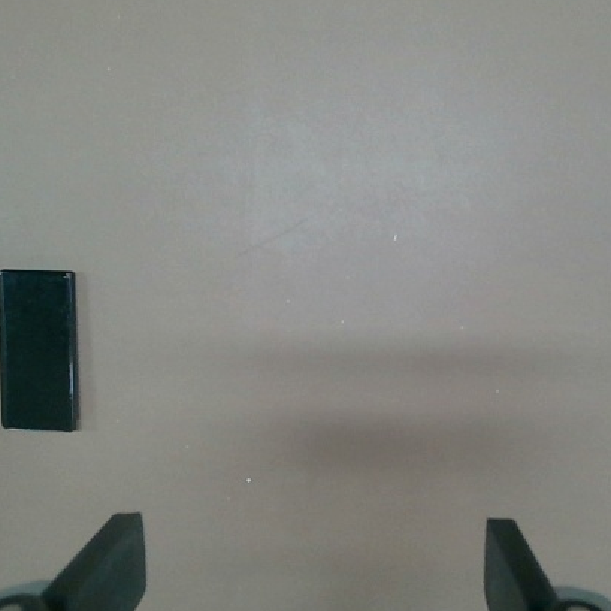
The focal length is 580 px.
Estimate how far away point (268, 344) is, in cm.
55.6
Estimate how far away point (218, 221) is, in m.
0.543
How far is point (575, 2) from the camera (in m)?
0.512
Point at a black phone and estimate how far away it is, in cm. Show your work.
Location: (35, 299)
Endpoints: (38, 271), (38, 429)
Apparent span = 429 - 271 = 158 px
Real span ≈ 15.6 cm
Distance = focal length * real span / apparent span = 580 * 15.6 / 158 = 57.3 cm
